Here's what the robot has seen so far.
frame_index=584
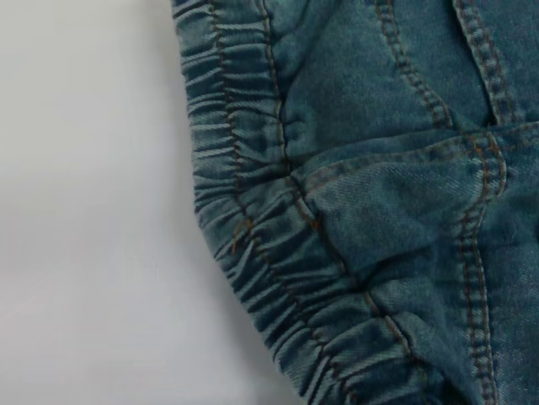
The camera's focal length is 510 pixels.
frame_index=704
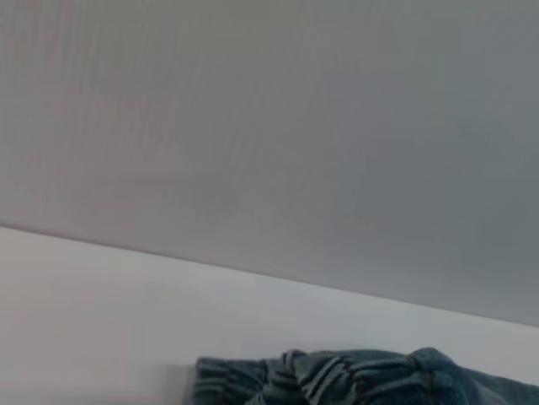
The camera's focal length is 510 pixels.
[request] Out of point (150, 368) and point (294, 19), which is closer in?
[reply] point (294, 19)
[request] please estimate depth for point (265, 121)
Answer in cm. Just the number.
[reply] 31.1
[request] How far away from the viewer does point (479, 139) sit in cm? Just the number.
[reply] 32.7
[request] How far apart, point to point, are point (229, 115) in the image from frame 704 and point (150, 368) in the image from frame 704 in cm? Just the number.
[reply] 16.2
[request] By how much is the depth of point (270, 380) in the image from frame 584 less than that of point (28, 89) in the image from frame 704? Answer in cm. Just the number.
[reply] 6.4
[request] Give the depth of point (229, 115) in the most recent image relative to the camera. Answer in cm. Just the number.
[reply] 30.7
